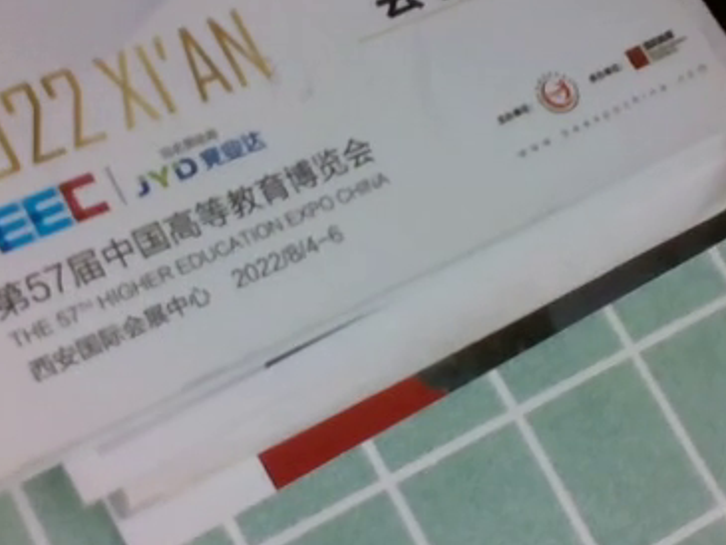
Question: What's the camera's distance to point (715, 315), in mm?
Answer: 333 mm

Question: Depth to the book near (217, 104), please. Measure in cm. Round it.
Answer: 28 cm

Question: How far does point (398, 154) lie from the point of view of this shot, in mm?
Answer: 288 mm

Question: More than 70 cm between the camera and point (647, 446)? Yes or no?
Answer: no

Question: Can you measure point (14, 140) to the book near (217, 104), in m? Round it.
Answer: 0.05 m

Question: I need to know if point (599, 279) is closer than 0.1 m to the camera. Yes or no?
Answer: no

